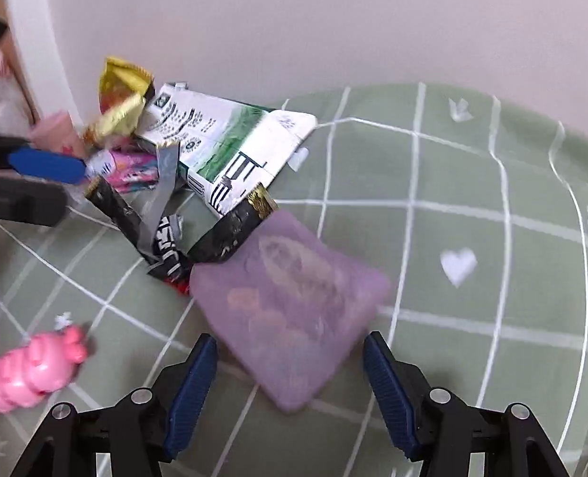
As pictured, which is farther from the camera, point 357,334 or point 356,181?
point 356,181

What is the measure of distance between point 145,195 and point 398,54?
21.0 cm

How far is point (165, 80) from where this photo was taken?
248mm

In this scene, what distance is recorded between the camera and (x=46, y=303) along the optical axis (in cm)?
13.5

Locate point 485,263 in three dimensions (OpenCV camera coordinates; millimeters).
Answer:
(87, 9, 111)

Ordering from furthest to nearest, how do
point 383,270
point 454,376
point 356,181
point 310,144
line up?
point 310,144
point 356,181
point 383,270
point 454,376

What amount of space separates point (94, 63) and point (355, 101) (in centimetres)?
31.7

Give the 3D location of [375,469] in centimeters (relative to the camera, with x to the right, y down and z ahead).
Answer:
(3.3, 8.9, 8.5)

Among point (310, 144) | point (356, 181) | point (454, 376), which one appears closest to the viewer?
point (454, 376)

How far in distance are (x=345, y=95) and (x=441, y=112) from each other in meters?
0.07

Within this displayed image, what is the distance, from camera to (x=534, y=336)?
0.09 m

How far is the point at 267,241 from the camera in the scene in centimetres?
15.1

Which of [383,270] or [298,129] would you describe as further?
[298,129]

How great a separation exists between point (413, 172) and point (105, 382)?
7.40 inches

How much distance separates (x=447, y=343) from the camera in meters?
0.11

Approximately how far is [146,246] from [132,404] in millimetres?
91

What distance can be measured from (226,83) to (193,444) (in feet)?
0.87

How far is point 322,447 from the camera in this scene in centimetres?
9.2

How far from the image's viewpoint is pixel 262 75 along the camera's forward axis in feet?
0.72

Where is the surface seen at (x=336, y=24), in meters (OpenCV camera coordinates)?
(0.031, -0.156, 0.169)

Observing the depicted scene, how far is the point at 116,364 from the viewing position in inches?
4.48

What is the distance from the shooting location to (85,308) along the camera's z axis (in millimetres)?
134

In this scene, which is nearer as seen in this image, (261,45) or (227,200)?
(227,200)
